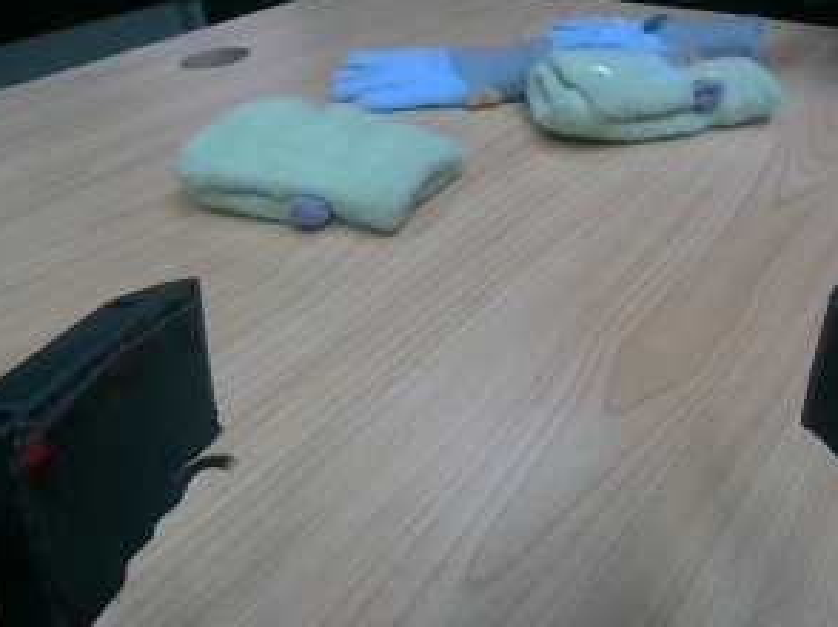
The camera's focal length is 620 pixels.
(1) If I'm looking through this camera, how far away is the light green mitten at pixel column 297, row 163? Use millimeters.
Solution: 252
